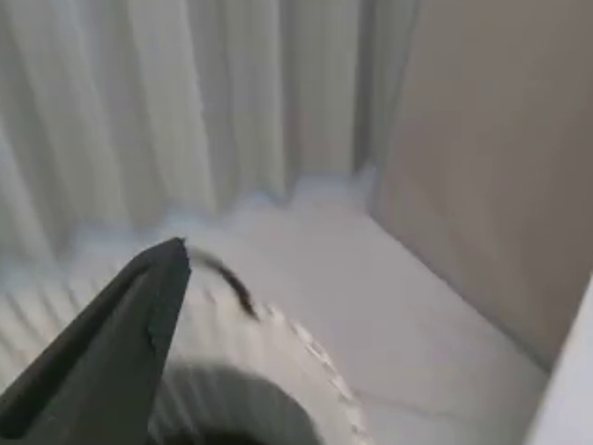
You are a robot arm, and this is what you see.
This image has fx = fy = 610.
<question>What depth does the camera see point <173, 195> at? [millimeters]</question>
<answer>It's 1640 millimeters away.</answer>
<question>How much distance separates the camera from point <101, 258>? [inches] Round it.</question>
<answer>Close to 62 inches.</answer>
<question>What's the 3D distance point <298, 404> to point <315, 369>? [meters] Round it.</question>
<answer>That's roughly 0.11 meters.</answer>
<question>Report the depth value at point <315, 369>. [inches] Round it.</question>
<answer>Roughly 28 inches.</answer>
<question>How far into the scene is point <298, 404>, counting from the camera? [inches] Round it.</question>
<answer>I'd estimate 31 inches.</answer>
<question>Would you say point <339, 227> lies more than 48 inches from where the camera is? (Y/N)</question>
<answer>Y</answer>
